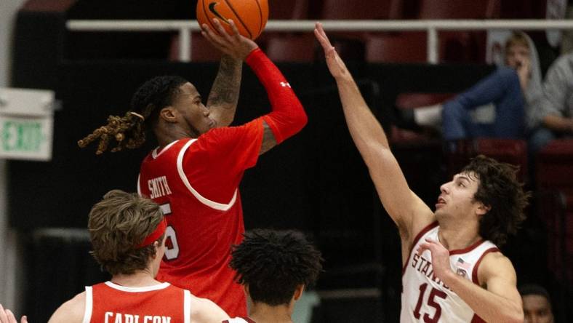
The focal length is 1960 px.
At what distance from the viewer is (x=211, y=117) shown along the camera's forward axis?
9.02 meters

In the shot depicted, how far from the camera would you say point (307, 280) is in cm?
700

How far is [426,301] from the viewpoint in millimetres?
8489

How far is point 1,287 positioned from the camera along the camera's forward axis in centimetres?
1393

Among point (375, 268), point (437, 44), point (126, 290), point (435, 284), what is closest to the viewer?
point (126, 290)

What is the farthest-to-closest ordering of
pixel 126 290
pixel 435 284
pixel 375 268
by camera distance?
pixel 375 268, pixel 435 284, pixel 126 290

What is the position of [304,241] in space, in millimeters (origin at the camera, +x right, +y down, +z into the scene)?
(65, 292, 7141)

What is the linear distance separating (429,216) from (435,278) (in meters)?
0.42

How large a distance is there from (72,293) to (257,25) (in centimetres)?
558

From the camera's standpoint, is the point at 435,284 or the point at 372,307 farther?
the point at 372,307

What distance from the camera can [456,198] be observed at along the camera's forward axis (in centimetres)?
864

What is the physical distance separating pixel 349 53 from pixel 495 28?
1028mm

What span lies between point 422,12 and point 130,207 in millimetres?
9683

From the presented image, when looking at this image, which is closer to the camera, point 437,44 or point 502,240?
point 502,240

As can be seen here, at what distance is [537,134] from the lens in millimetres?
13343

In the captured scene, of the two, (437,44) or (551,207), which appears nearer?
(551,207)

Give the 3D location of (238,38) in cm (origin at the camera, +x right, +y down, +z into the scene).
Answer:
(-21, -55, 872)

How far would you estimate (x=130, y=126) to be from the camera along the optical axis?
8.61m

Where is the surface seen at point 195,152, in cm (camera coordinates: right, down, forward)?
(-39, -4, 835)

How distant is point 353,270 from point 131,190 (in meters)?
1.90

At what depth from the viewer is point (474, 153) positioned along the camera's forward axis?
12.6 m

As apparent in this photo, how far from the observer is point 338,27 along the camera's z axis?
13663 mm

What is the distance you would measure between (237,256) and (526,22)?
6813 mm
